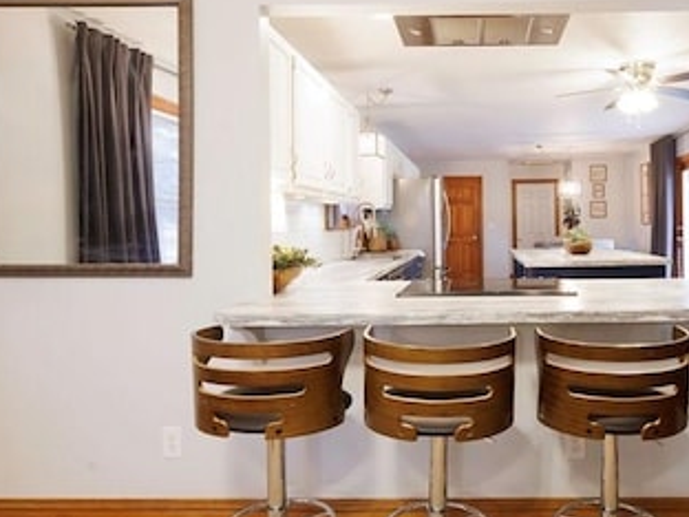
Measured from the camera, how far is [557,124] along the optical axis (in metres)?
6.08

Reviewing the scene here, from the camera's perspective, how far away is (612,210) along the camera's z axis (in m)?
9.13

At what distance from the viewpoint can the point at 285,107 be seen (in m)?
3.13

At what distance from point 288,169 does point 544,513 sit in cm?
213

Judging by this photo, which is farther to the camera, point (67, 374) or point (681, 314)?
point (67, 374)

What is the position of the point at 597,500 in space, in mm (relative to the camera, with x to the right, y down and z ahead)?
(942, 901, 1989)

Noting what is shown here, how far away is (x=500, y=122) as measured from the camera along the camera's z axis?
606 cm

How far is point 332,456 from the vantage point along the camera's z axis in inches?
96.0

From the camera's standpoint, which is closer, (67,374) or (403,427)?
(403,427)

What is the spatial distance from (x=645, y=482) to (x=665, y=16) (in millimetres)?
2427

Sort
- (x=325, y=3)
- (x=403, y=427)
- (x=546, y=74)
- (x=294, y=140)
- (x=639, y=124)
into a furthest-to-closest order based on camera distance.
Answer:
1. (x=639, y=124)
2. (x=546, y=74)
3. (x=294, y=140)
4. (x=325, y=3)
5. (x=403, y=427)

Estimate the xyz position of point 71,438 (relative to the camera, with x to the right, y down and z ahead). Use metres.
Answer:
(-1.05, 0.72, 2.69)

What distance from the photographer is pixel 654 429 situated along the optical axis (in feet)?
5.00

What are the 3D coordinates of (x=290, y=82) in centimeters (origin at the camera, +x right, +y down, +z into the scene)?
(-26, -97, 321)

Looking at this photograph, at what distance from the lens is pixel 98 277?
8.58 feet

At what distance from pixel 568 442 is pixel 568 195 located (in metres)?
7.73

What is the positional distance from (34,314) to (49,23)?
1194 millimetres

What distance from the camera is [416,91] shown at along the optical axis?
4.71m

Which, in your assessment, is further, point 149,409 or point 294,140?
point 294,140

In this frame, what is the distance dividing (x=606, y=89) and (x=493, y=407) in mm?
3649

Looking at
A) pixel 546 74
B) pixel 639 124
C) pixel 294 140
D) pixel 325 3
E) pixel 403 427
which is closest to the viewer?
pixel 403 427

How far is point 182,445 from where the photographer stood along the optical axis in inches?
101

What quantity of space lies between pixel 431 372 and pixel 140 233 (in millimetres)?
1437
